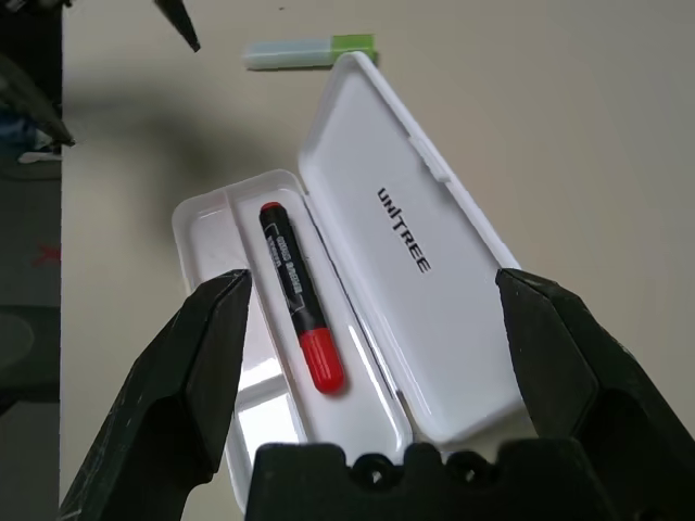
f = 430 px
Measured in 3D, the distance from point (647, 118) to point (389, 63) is 199 millimetres.
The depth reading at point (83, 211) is 295 millimetres.
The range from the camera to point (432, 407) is 197 millimetres.
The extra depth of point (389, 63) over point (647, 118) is 52 millimetres.
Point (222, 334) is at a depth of 97 millimetres.
